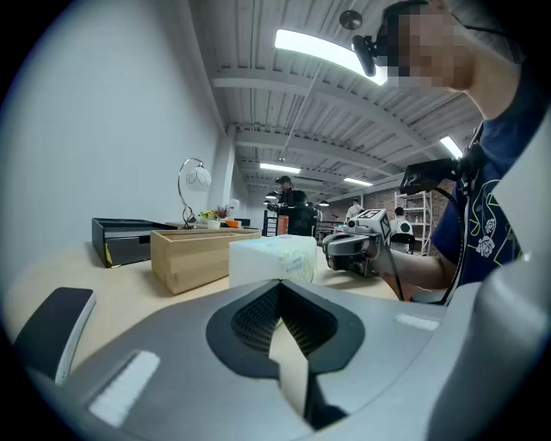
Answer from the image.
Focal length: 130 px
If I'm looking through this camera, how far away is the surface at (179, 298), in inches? 6.2 in
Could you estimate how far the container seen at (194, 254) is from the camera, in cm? 18.8 cm
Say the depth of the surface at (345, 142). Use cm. 272.7 cm
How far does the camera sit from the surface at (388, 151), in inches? 99.8 in
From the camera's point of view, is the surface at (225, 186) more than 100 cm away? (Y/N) Y
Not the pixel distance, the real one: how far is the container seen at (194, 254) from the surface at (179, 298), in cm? 7.6 cm
